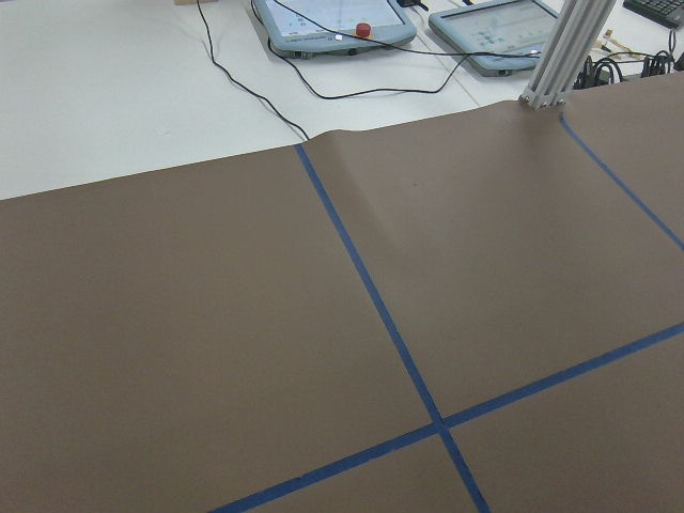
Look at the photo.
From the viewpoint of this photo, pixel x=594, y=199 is 0.652 meters away.
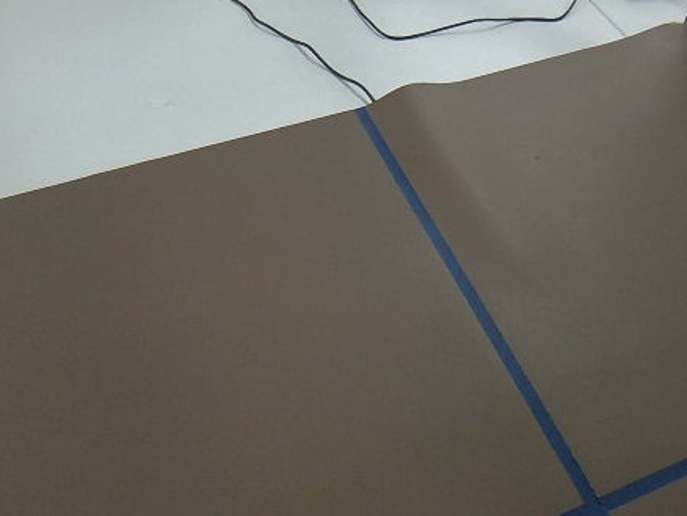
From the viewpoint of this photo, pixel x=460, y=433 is 0.467 meters away.
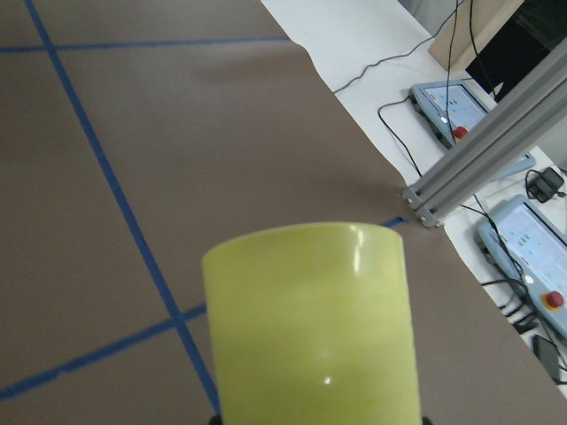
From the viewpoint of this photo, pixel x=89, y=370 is 0.345 meters away.
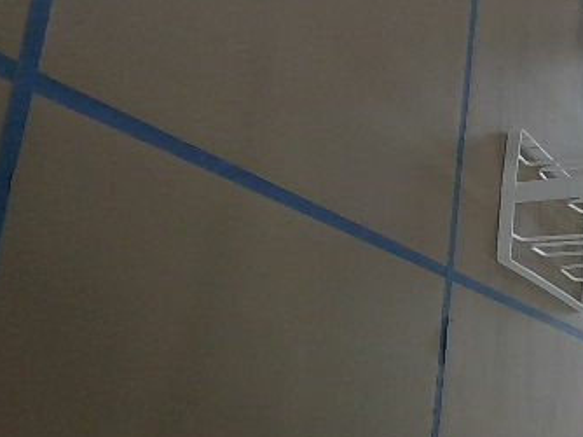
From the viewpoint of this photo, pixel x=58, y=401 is 0.377 meters away.
